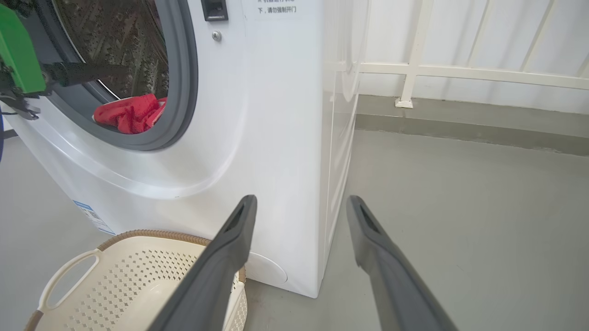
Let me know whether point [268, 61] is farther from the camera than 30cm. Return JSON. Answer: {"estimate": false}
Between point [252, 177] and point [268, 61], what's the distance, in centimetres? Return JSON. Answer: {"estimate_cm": 13}
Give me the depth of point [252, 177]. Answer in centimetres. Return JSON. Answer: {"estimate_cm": 27}
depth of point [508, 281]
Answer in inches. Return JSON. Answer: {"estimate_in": 17}
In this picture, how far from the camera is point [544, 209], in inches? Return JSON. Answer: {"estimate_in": 23}
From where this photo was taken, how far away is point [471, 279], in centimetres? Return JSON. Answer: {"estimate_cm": 45}
